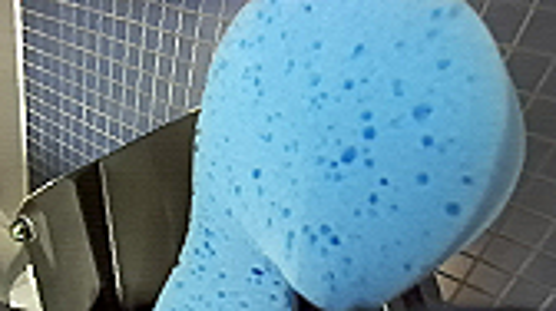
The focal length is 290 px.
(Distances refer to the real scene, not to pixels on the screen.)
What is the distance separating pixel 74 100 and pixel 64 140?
0.522ft

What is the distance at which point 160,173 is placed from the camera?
39.8cm

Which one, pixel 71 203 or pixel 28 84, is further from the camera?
pixel 28 84

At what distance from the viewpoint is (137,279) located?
1.488ft

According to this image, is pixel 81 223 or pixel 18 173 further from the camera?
pixel 18 173

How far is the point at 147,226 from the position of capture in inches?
16.77

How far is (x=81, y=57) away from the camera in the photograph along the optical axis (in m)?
0.780

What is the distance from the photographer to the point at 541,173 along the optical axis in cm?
39.2

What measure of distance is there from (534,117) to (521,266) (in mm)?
212

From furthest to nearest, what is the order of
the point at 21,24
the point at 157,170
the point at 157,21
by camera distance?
the point at 21,24 → the point at 157,21 → the point at 157,170

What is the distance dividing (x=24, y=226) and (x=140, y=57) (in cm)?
41.8

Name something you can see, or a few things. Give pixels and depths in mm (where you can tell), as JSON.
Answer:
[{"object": "sponge", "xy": [355, 150]}, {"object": "blue tiled floor", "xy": [100, 74], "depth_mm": 759}]

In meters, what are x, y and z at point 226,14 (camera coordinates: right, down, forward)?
(-0.082, -0.272, 0.546)

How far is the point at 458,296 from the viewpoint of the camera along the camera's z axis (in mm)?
452

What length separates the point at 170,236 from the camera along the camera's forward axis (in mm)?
400

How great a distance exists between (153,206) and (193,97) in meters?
0.306

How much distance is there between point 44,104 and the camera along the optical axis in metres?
0.913

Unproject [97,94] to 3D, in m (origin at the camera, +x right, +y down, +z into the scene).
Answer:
(-0.472, -0.175, 0.788)
